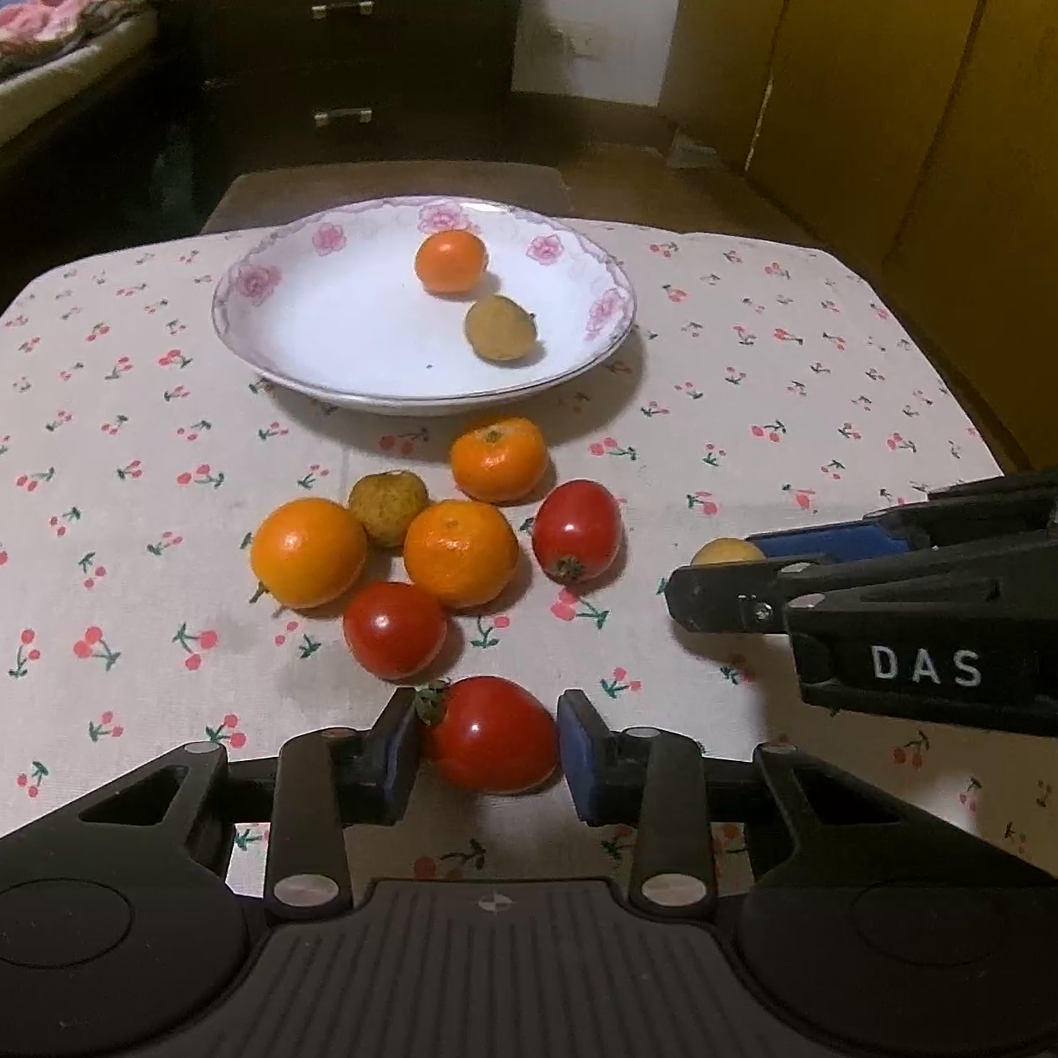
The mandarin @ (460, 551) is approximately 3.4 cm in width.
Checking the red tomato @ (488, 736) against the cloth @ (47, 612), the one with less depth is the red tomato.
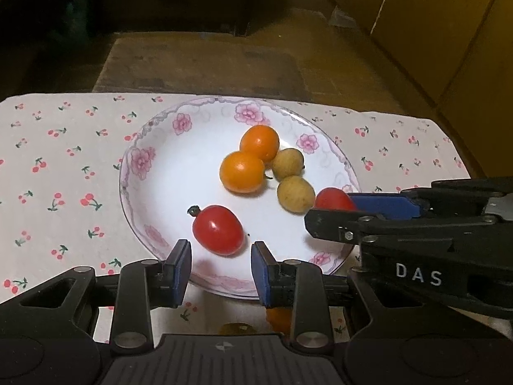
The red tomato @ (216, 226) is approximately 3.1 cm in width.
